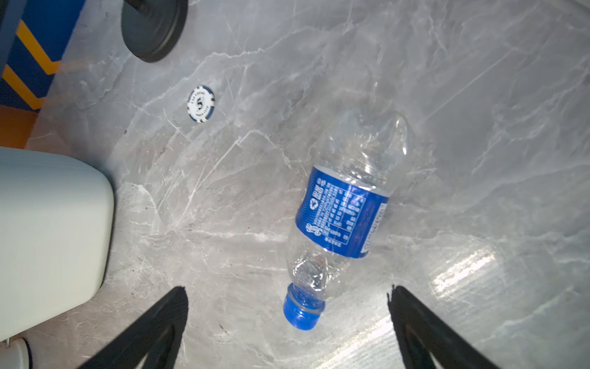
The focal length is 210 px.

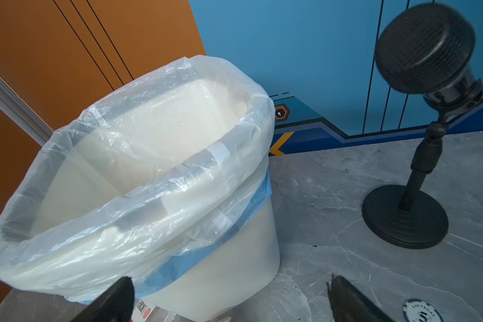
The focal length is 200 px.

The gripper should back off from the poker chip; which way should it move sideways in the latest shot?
left
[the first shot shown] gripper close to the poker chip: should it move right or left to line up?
left
